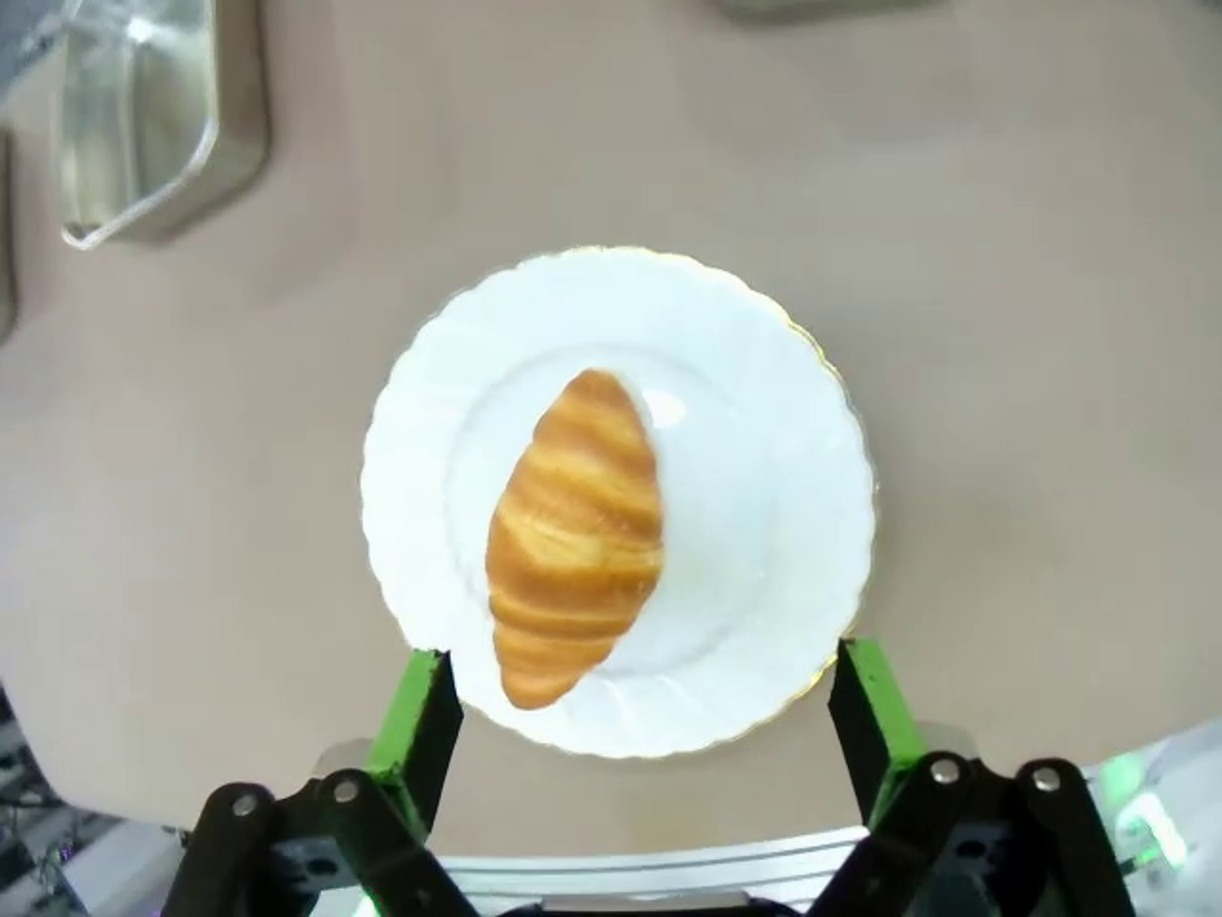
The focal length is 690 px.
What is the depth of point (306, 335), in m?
0.309
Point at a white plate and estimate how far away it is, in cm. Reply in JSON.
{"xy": [766, 476], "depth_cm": 27.0}
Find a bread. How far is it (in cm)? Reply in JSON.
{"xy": [575, 533], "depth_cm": 25.1}
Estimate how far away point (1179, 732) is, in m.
0.258
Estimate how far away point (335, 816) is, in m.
0.087
